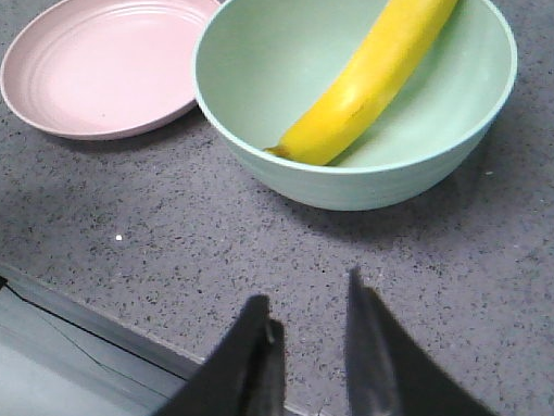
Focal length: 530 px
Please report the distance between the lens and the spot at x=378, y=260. 13.7 in
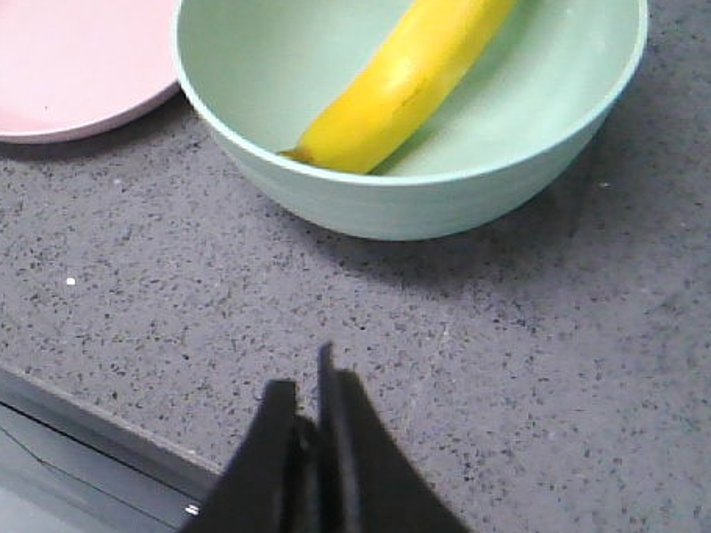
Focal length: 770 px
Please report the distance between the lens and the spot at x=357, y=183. 10.8 in
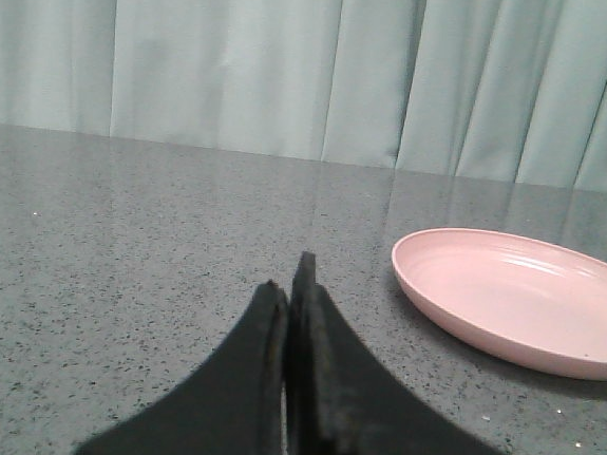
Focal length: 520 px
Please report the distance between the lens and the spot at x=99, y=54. 28.3 in
